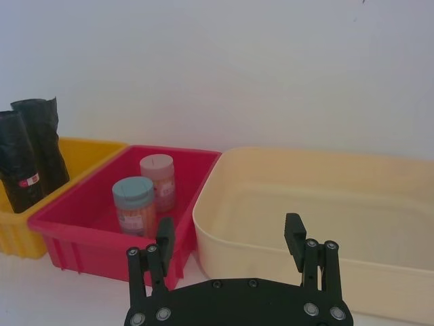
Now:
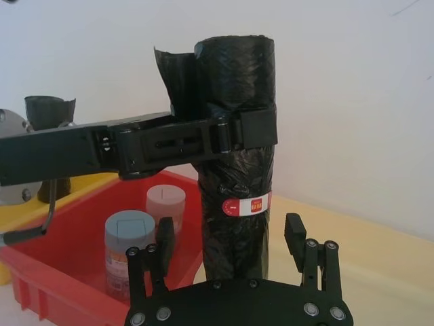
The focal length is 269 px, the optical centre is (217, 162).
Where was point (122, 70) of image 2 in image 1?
[91, 63]
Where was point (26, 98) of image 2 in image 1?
[11, 104]
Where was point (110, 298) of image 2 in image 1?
[131, 236]
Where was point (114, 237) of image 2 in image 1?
[122, 197]
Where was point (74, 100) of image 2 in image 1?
[55, 99]
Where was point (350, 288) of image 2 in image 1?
[322, 207]
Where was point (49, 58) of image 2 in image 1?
[16, 64]
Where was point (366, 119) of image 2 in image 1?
[312, 66]
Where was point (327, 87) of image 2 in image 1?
[275, 45]
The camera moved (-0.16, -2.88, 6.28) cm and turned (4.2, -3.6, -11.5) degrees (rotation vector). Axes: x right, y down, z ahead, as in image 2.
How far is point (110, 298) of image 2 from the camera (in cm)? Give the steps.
In image 1: (131, 236)
Lens distortion: small
With the camera's turn undone = (131, 236) rotated by (-4.2, 3.6, 11.5) degrees = (133, 239)
Disparity in y = 239 - 298 = -59 px
Pixels from centre = 239 - 162 = 77 px
Depth = (focal length * move down - pixels from centre * move ahead) / disparity = (269 * (-2.88) - 77 * 6.28) / (-59) = (-774.72 - 483.56) / (-59) = -1258.28 / (-59) = 21.3 cm
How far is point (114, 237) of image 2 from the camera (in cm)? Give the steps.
In image 1: (122, 197)
Lens distortion: small
With the camera's turn undone = (122, 197) rotated by (-4.2, 3.6, 11.5) degrees = (133, 198)
Disparity in y = 198 - 237 = -39 px
Pixels from centre = 198 - 162 = 36 px
Depth = (focal length * move down - pixels from centre * move ahead) / disparity = (269 * (-2.88) - 36 * 6.28) / (-39) = (-774.72 - 226.08) / (-39) = -1000.8 / (-39) = 25.7 cm
